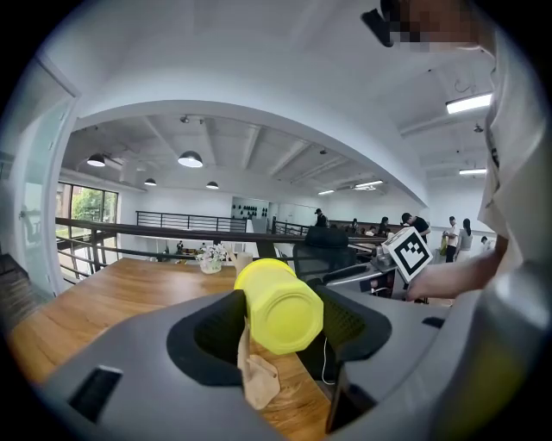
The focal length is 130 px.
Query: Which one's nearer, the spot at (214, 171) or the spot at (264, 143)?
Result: the spot at (264, 143)
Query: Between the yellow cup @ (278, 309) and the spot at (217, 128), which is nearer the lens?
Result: the yellow cup @ (278, 309)
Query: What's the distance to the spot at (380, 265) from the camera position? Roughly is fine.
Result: 19 cm
